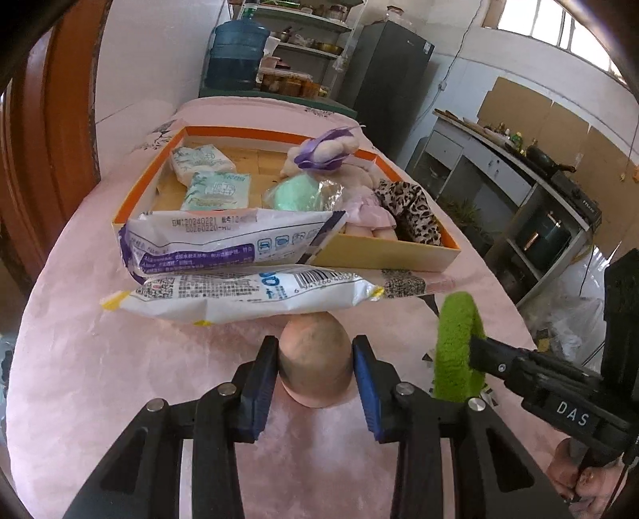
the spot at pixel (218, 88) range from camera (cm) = 83.8
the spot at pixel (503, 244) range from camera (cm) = 101.5
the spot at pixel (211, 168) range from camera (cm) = 19.7
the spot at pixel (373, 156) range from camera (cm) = 35.4
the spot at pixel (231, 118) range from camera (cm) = 42.6
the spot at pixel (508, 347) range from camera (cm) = 11.6
